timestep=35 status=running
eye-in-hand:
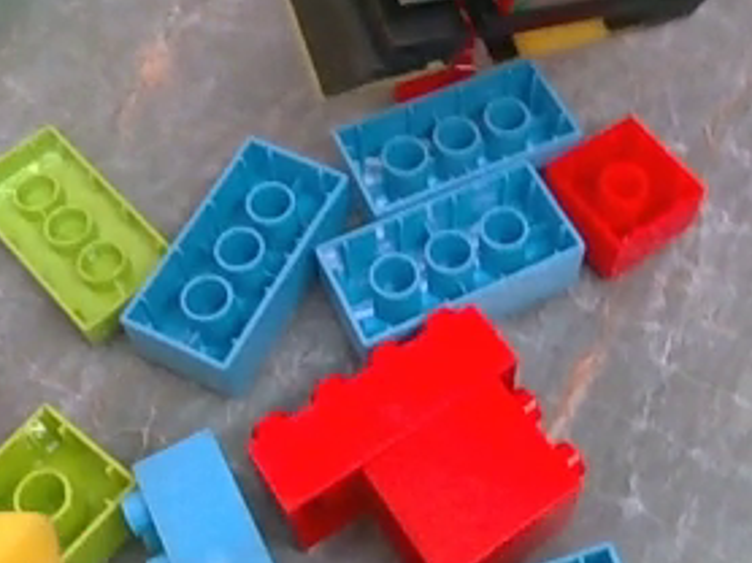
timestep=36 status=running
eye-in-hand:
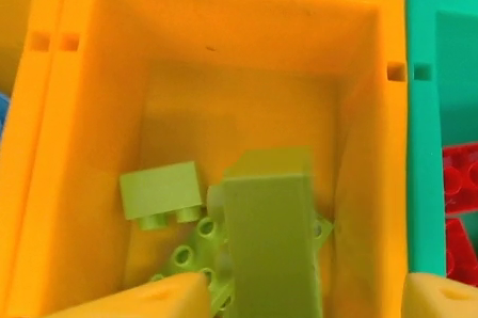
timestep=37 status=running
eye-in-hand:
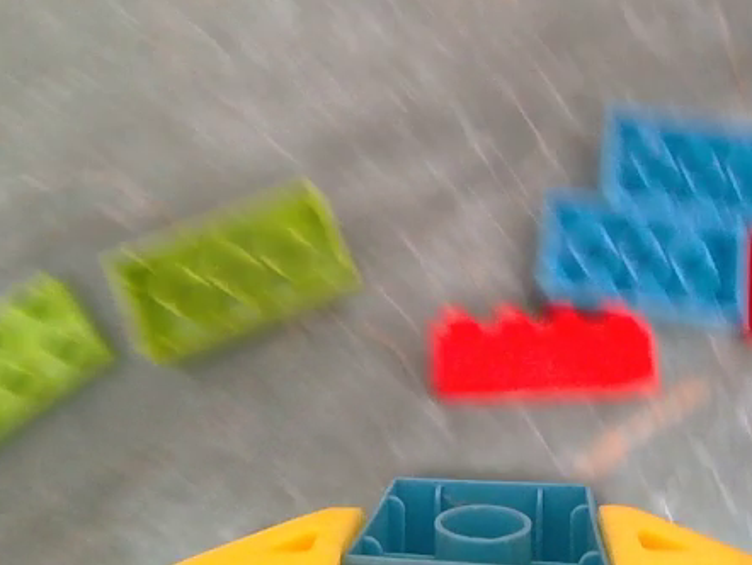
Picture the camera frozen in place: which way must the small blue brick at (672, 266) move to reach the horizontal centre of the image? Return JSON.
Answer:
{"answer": "left"}
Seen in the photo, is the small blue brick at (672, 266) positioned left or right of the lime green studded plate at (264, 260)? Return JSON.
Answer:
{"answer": "right"}
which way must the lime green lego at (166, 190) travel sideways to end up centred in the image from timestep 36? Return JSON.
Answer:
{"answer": "right"}
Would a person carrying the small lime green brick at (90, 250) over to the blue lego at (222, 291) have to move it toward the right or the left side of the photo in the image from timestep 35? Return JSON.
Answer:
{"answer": "right"}
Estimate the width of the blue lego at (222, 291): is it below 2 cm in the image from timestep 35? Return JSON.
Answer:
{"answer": false}
